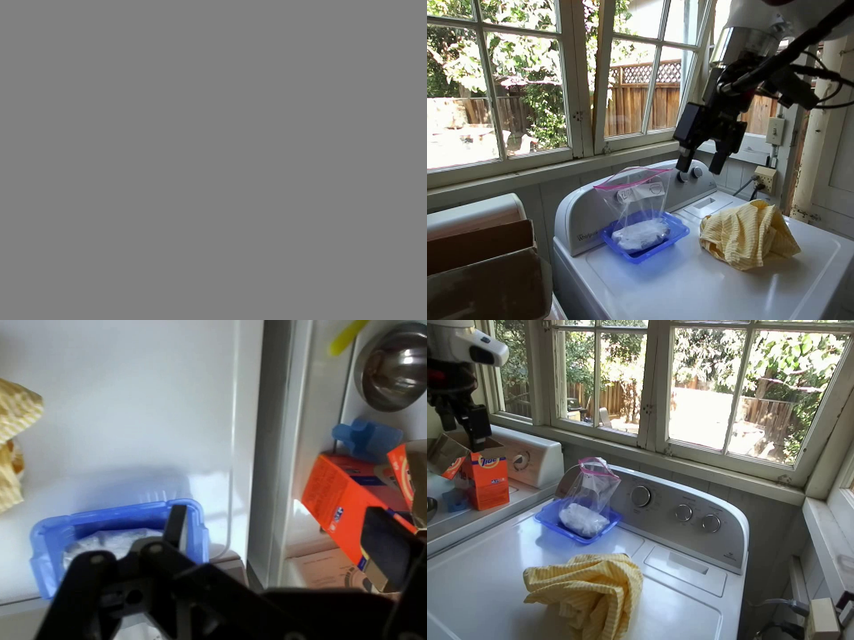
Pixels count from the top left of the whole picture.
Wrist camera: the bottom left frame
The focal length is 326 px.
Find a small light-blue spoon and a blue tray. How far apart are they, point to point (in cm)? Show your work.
Small light-blue spoon: pixel (368, 439), depth ≈ 52.5 cm
Blue tray: pixel (116, 513), depth ≈ 48.6 cm
Gap in the image plane ≈ 40.9 cm
Depth gap = 52.5 - 48.6 = 3.9 cm
Total distance = √(gap in the image plane² + depth gap²) = √(40.9² + 3.9²) = 41.1 cm
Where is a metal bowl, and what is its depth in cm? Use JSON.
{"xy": [399, 367], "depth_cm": 46.1}
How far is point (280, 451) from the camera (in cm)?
56.1
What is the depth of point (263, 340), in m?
0.49
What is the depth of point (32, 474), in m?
0.45
